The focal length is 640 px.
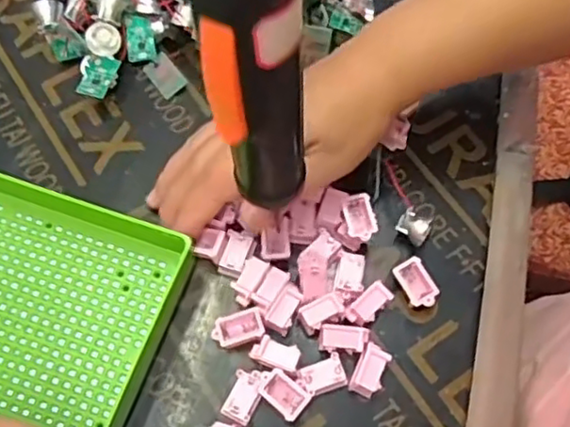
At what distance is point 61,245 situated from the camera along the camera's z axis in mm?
408

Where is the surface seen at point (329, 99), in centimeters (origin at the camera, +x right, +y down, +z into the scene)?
(2.5, -6.4, 36.1)

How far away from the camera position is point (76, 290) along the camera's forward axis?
0.396 m

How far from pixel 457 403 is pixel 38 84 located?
1.175 feet

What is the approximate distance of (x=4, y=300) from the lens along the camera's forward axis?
0.392 meters

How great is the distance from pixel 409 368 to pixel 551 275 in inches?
14.80

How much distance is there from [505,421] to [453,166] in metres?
0.170

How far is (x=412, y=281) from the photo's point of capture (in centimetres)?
39.7

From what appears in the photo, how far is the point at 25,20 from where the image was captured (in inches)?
19.34

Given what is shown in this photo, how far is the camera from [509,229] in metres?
0.413

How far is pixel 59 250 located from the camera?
1.336 ft

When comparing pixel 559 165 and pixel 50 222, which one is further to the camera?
pixel 559 165

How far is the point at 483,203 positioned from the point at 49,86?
31.5cm

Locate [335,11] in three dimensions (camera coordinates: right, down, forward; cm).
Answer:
(3.7, -14.7, 46.8)

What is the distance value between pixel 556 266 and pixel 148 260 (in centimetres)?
47.8

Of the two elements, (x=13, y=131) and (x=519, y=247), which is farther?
(x=13, y=131)

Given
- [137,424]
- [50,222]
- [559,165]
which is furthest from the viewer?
[559,165]

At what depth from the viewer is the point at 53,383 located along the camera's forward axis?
373mm

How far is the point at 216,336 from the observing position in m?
0.380

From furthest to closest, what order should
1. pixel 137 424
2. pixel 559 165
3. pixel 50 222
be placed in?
pixel 559 165 → pixel 50 222 → pixel 137 424

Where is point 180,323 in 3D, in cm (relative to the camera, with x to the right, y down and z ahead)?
(-6.4, 6.7, 39.6)

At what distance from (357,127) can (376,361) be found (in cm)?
13.6

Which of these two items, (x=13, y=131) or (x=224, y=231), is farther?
(x=13, y=131)
